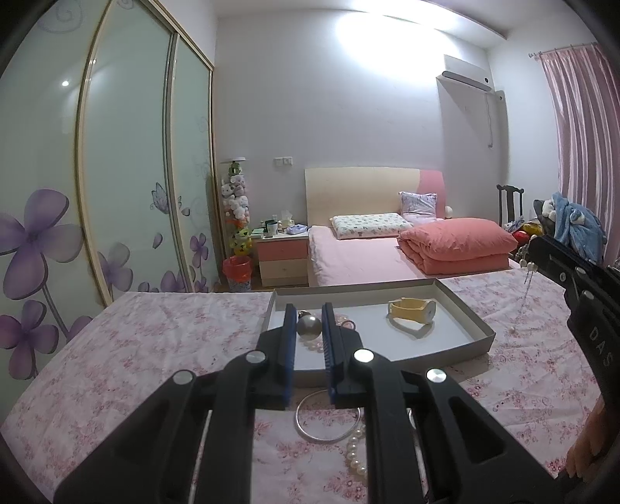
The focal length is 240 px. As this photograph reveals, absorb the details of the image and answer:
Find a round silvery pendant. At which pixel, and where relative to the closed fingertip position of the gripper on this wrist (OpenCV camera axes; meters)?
(309,325), offset (0.000, 0.004, -0.006)

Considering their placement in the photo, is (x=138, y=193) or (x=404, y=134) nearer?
(x=138, y=193)

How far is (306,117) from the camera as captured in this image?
204.4 centimetres

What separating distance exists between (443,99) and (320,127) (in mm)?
1531

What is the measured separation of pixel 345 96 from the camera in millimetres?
1988

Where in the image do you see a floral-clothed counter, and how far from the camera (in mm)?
[135,349], 299 mm

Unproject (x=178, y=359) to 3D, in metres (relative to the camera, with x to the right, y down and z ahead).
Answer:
(-0.195, 0.160, 0.292)

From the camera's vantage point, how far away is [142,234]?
106.1cm

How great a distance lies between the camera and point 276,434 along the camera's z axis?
190 mm

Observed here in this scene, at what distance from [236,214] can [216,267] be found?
544 millimetres

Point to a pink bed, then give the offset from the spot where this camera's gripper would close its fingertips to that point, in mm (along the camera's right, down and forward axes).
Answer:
(360, 259), offset (323, 9, 1361)

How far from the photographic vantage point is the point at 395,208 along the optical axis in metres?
2.25

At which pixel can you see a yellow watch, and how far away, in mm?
(412,310), 346 mm

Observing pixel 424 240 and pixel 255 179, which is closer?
pixel 424 240

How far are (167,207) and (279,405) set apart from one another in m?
1.61

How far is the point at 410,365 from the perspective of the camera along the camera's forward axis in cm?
24.6

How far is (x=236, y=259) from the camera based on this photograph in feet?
6.82

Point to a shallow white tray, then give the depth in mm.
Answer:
[469, 316], 317 mm

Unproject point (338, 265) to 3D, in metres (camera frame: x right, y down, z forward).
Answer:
(0.173, 0.074, 1.425)

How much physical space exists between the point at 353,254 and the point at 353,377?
1.53m

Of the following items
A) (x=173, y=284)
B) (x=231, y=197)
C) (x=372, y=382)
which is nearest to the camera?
(x=372, y=382)

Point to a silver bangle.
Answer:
(323, 420)

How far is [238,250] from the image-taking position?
7.050ft
